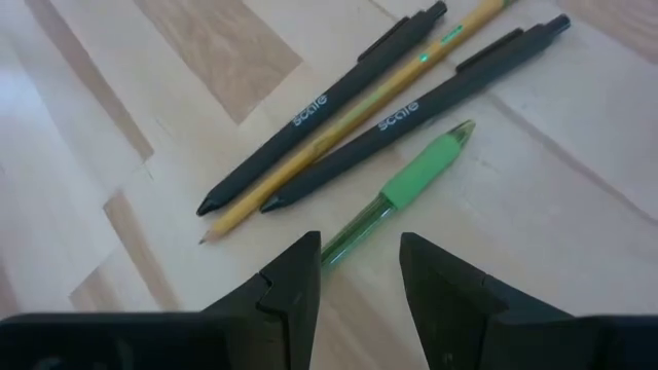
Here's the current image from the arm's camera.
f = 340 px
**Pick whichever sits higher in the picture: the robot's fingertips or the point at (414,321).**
The robot's fingertips

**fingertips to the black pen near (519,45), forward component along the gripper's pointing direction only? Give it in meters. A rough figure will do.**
0.05 meters

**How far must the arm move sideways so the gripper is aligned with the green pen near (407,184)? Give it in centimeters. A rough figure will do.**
2 centimeters right

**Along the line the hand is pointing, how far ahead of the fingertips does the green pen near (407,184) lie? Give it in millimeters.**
29 millimeters

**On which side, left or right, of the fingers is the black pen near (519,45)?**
Right

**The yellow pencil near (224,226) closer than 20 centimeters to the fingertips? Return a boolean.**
True

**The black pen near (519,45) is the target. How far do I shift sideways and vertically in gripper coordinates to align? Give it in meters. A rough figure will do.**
0.06 meters right / 0.06 meters up

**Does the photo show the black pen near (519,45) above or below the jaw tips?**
Above

